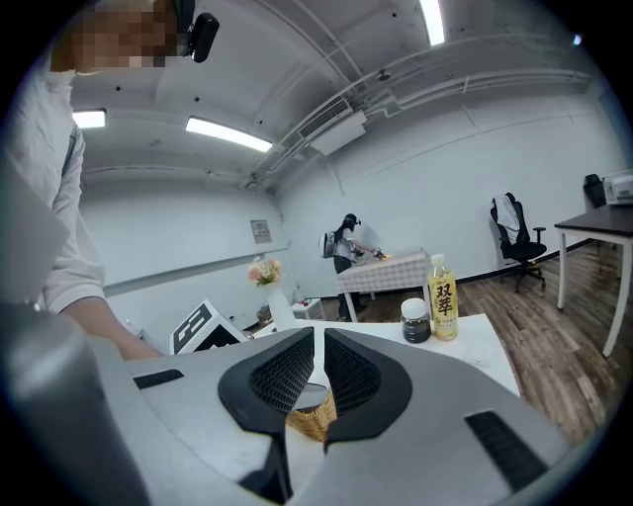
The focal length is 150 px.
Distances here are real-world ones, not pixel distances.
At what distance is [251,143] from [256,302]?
279.5 cm

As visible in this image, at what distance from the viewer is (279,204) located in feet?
12.132

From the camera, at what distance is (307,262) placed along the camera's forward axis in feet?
11.266

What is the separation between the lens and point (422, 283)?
1263 mm

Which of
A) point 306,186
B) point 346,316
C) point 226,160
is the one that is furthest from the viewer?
point 306,186

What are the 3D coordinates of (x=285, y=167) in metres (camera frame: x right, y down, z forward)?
(-0.758, -1.999, 3.152)

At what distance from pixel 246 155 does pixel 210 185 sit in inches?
36.53

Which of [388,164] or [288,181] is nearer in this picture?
[388,164]

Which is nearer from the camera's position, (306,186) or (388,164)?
(388,164)

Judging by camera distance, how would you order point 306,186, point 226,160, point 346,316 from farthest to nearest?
point 306,186 → point 226,160 → point 346,316

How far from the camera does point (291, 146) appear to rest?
2.546 meters

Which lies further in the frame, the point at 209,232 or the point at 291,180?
the point at 291,180

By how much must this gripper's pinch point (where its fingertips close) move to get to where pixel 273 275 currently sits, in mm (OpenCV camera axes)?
(-168, 33, 463)

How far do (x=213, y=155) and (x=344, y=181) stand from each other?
2.471 m

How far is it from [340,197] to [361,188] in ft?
1.421

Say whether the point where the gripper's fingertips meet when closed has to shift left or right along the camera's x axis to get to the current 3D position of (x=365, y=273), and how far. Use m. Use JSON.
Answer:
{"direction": "right", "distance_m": 0.532}

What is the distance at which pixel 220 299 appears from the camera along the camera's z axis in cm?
230.1

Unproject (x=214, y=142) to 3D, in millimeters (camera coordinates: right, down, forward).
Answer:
(-1697, -1812, 1814)

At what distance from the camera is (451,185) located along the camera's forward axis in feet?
5.418

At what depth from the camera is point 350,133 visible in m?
2.035

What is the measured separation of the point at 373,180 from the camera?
7.691 ft

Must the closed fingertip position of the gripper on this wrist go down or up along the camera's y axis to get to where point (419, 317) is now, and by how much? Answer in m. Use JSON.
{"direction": "down", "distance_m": 0.100}

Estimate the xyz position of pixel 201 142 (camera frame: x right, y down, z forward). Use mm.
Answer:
(-1853, -1760, 1680)

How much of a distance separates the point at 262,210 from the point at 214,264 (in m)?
1.634

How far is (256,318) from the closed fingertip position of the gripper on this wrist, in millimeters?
3180

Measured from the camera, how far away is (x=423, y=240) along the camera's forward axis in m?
2.042

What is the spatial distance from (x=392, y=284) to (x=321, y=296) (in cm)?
211.4
